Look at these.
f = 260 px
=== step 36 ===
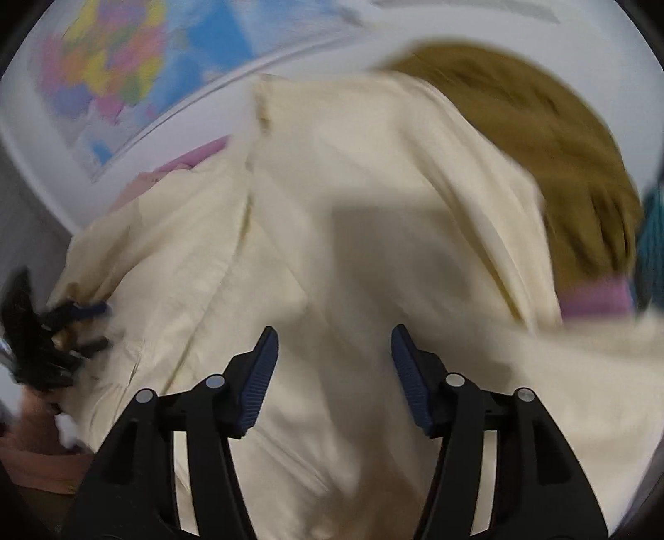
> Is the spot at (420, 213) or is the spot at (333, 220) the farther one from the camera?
the spot at (333, 220)
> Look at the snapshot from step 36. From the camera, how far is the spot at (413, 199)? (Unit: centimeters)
15.6 cm
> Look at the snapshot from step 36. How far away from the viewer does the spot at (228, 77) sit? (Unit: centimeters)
29.2 cm
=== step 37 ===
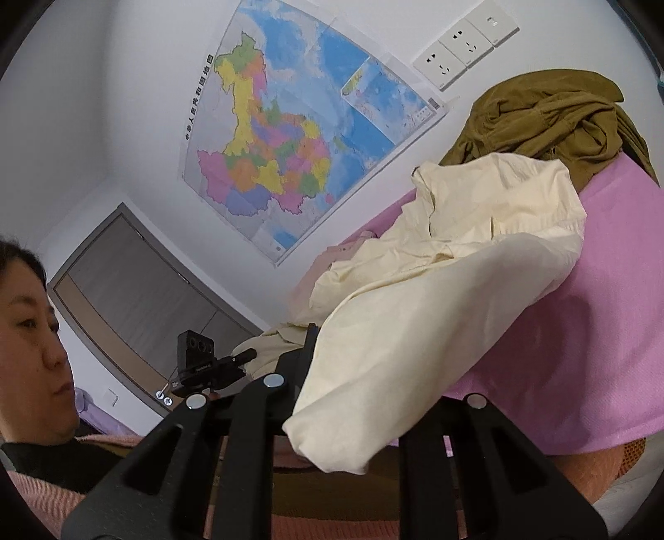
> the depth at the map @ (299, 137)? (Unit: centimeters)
63.8 cm
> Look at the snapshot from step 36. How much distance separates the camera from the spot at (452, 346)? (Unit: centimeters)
12.3 cm
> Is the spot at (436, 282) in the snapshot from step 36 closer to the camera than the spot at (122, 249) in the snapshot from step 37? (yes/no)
yes
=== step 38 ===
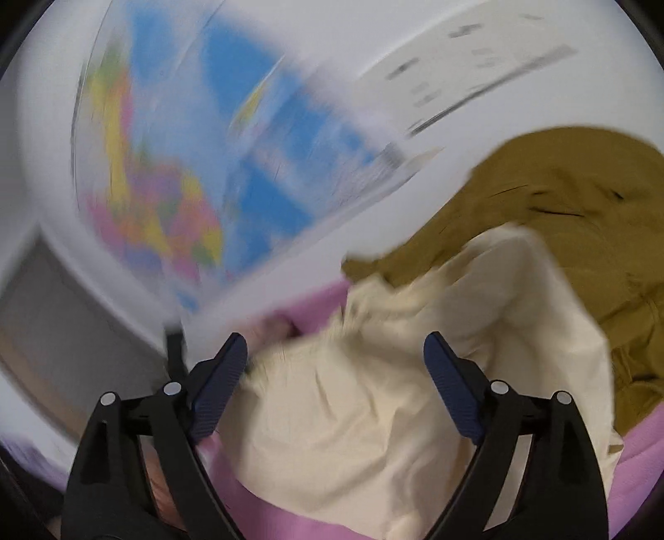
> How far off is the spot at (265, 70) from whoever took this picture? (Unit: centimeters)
22.5 cm
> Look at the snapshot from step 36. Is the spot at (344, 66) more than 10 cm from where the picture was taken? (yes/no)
yes
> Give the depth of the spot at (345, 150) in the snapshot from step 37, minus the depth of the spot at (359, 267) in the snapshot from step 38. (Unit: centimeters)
24.0 cm
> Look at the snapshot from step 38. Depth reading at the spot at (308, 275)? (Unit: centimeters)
47.6 cm
